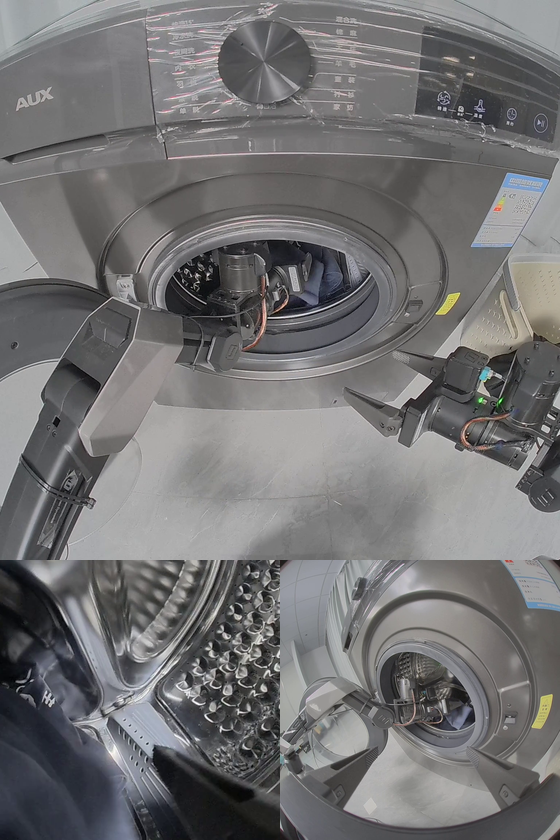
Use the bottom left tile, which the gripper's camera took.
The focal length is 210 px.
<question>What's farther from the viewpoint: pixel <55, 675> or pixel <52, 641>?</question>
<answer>pixel <55, 675></answer>
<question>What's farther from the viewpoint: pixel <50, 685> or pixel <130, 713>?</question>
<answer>pixel <130, 713></answer>
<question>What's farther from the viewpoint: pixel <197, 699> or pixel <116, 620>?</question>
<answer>pixel <197, 699></answer>
